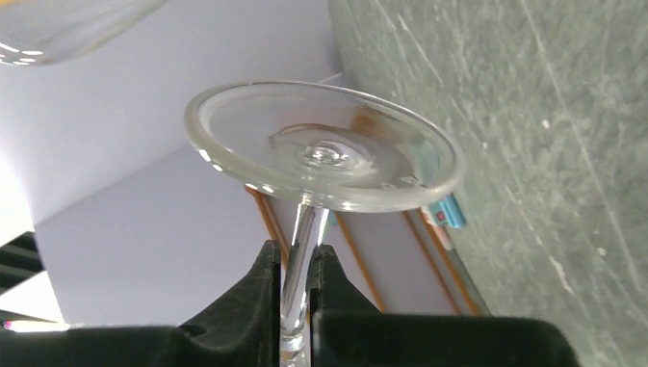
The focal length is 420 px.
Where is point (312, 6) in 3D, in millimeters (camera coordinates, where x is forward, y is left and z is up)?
(810, 22, 339)

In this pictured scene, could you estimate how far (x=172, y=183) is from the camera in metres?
1.03

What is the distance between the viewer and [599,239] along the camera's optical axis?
278 mm

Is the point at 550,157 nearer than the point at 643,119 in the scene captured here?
No

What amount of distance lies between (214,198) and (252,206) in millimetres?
100

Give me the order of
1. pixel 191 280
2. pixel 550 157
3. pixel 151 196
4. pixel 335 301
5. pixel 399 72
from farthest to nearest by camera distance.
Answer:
pixel 151 196 → pixel 191 280 → pixel 399 72 → pixel 550 157 → pixel 335 301

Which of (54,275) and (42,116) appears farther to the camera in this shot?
(54,275)

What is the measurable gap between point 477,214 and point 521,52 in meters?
0.27

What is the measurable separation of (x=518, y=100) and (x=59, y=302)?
1.09 metres

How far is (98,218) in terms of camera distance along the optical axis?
1033 mm

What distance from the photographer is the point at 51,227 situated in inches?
41.11

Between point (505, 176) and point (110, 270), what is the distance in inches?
36.97

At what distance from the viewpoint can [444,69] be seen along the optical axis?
40.4cm

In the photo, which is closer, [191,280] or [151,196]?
[191,280]

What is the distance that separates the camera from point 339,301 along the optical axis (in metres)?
0.09

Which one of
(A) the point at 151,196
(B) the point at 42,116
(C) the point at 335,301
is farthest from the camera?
(A) the point at 151,196

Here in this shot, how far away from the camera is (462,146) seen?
452mm

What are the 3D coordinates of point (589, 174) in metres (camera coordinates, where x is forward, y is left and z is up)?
(0.258, -0.165, 0.005)

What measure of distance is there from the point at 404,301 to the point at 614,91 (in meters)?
0.72

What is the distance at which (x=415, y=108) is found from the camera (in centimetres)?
55.3

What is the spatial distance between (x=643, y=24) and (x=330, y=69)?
0.88 meters

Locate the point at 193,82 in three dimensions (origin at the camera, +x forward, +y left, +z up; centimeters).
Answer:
(85.5, 26.7, 20.5)

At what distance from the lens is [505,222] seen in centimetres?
42.9
